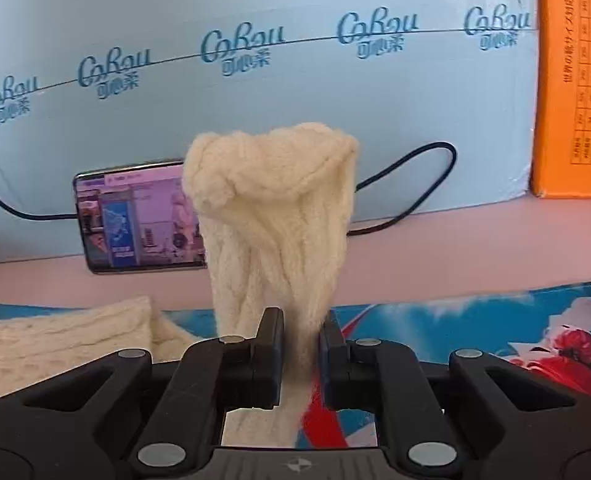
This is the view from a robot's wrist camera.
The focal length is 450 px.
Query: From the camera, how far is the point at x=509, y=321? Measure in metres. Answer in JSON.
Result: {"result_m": 0.23}
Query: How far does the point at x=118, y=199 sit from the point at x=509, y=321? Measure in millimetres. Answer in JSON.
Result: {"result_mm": 260}
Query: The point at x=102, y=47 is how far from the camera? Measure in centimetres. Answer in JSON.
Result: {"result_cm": 26}
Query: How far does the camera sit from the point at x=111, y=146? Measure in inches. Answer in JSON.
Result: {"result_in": 12}
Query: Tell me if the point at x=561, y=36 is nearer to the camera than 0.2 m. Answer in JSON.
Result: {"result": false}
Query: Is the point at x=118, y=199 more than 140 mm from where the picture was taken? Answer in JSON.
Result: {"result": true}
